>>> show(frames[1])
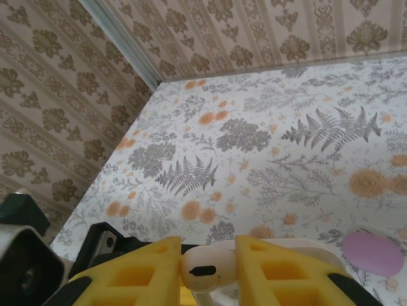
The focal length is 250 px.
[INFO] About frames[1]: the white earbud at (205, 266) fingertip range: 0.015 m
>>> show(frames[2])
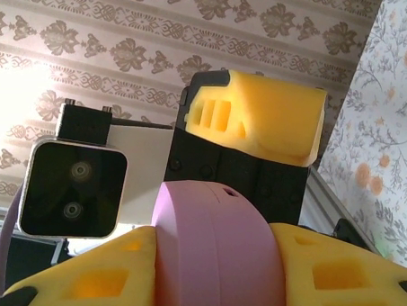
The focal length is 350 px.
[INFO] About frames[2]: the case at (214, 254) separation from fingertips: 0.023 m
